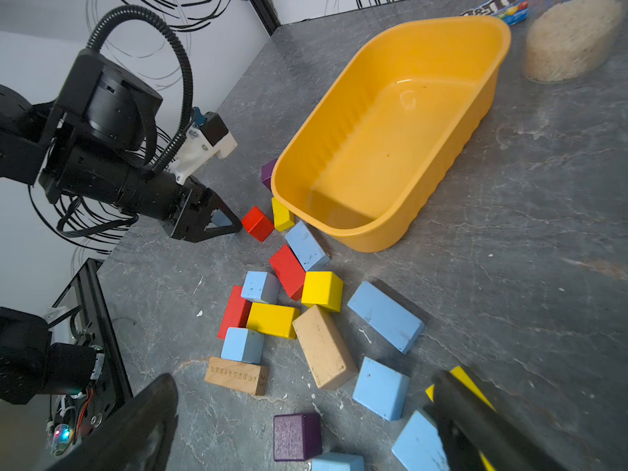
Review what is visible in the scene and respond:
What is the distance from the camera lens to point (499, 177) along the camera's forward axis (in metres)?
0.248

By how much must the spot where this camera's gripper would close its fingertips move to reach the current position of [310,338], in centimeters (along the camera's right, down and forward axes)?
(0.0, 3.5, 13.9)

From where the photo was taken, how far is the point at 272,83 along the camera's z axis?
0.546 m

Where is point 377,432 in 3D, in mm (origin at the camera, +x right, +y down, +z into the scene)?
(49, 143, 208)

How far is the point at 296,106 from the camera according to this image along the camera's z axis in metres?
0.465

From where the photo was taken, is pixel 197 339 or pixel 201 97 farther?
pixel 201 97

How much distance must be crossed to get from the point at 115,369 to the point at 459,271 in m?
0.476

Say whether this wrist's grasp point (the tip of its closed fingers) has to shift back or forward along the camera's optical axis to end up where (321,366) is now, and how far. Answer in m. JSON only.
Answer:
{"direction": "forward", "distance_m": 0.124}

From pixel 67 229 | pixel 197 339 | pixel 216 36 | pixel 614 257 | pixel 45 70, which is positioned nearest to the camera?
pixel 614 257

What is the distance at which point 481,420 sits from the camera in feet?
0.239

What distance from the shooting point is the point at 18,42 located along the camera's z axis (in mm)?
431

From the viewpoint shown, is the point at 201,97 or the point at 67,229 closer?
the point at 67,229

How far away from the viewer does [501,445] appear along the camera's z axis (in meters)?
0.066

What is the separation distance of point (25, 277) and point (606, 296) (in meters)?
0.897

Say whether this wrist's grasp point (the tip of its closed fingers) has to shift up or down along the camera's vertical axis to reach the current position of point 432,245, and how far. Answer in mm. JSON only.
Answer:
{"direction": "up", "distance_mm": 42}

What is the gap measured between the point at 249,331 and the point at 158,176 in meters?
0.192

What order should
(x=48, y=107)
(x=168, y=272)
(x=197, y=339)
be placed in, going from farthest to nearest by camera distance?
(x=168, y=272) > (x=197, y=339) > (x=48, y=107)

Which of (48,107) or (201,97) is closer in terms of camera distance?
(48,107)

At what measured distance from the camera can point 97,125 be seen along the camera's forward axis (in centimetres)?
23.1

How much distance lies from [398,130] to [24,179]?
0.374 metres

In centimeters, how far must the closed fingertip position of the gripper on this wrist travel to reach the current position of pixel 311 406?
17.1

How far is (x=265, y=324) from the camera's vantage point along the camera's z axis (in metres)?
0.282

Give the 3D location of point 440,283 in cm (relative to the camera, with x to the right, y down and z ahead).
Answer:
(10.9, 3.9, 23.3)

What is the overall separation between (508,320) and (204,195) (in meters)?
0.321

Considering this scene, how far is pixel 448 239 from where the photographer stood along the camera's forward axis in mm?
246

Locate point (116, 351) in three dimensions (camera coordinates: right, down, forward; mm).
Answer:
(-315, 172, 408)

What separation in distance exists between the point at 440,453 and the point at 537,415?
0.068 metres
